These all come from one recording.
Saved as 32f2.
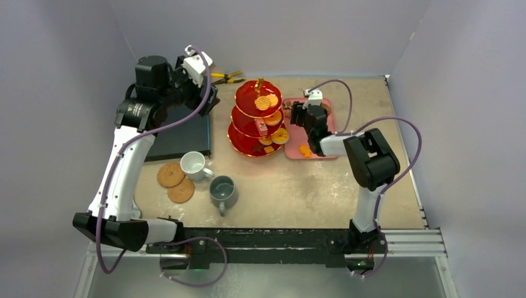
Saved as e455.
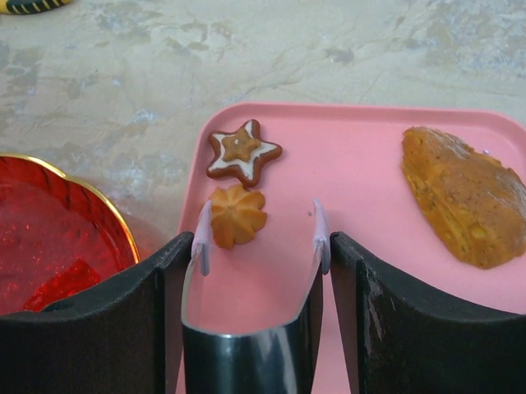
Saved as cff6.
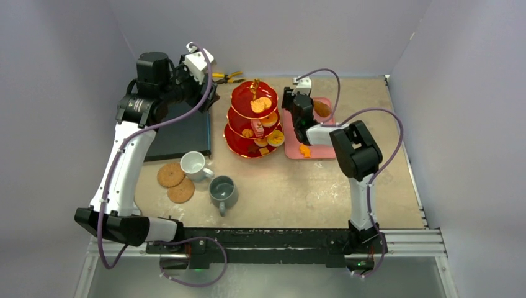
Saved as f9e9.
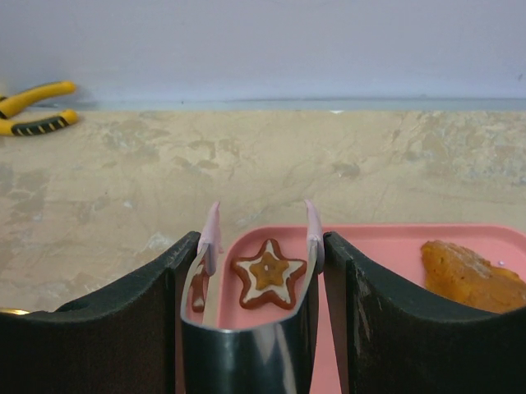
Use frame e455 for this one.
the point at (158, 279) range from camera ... 9.6 cm
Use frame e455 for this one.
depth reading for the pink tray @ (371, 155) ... 23.9 cm
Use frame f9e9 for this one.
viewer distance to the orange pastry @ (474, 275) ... 22.0 cm
